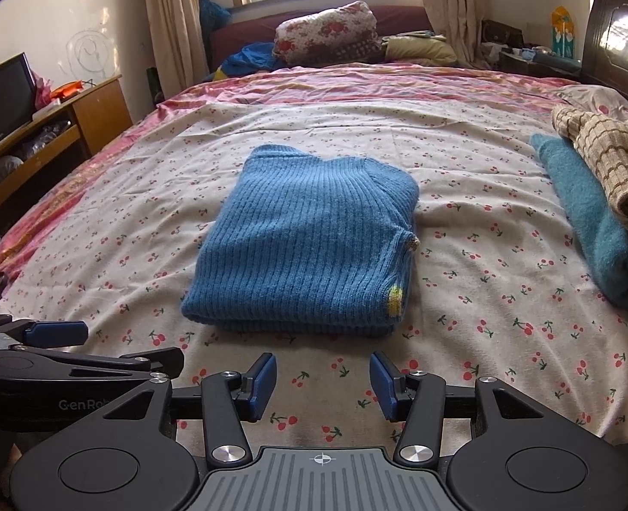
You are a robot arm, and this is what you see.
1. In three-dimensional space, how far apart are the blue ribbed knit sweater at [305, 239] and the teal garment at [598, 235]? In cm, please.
That's roughly 27.9cm.
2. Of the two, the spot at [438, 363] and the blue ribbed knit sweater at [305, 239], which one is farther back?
The blue ribbed knit sweater at [305, 239], by depth.
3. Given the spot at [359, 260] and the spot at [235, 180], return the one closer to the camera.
It looks like the spot at [359, 260] is nearer.
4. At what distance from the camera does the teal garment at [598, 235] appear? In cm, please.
Close to 21.7cm.
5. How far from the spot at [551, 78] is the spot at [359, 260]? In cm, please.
They're about 149.5cm apart.
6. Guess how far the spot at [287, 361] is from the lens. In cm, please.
It's roughly 22.2cm from the lens.
